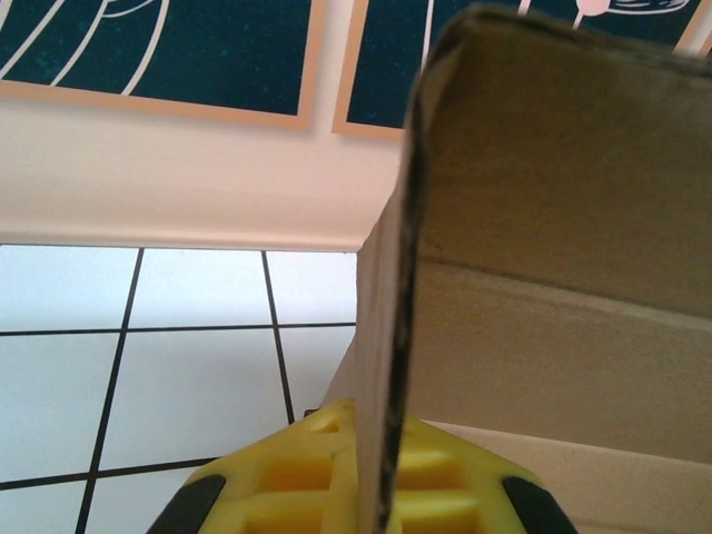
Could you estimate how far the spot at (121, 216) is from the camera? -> about 37.6 cm
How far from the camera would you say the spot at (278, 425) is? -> about 25.3 cm
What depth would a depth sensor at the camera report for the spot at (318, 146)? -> about 38.7 cm
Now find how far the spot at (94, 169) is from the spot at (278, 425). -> about 25.7 cm
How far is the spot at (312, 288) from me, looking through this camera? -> about 36.4 cm
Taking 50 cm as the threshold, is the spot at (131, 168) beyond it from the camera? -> no
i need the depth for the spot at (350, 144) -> about 39.3 cm
